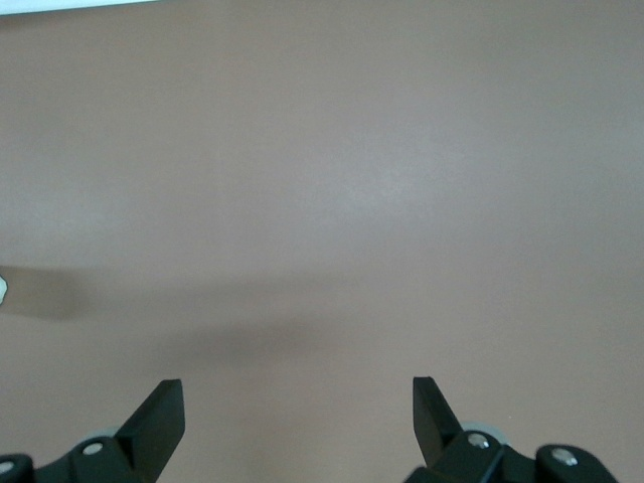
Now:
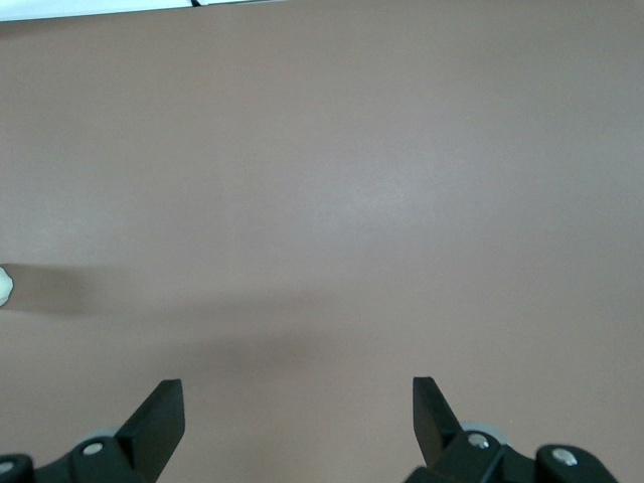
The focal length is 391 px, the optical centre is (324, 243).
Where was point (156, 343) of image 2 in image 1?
[152, 343]
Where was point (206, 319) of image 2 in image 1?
[202, 319]
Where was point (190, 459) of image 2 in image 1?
[189, 458]
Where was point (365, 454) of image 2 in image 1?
[364, 452]
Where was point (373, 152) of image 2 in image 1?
[370, 147]
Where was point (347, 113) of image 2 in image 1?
[342, 107]
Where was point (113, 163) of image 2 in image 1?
[104, 162]
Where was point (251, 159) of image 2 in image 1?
[244, 156]
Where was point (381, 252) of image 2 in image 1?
[379, 249]
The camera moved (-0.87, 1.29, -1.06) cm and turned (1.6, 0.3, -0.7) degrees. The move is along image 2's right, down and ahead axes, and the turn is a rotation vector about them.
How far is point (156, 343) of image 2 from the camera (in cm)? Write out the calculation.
In image 1: (152, 343)
Lens distortion: small
Without the rotation = (152, 343) rotated by (-1.6, -0.3, 0.7) degrees = (147, 353)
Parallax in y = 353 - 343 = 10 px
Pixels from centre = 353 - 243 = 110 px
Depth = (focal length × move down - pixels from centre × move ahead) / parallax = (391 × 1.29 - 110 × (-1.06)) / 10 = (504.39 - (-116.6)) / 10 = 620.99 / 10 = 62.1 cm
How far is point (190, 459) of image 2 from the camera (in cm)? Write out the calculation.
In image 1: (189, 458)
Lens distortion: small
Without the rotation = (189, 458) rotated by (-1.6, -0.3, 0.7) degrees = (182, 471)
Parallax in y = 471 - 459 = 12 px
Pixels from centre = 471 - 243 = 228 px
Depth = (focal length × move down - pixels from centre × move ahead) / parallax = (391 × 1.29 - 228 × (-1.06)) / 12 = (504.39 - (-241.68)) / 12 = 746.07 / 12 = 62.2 cm
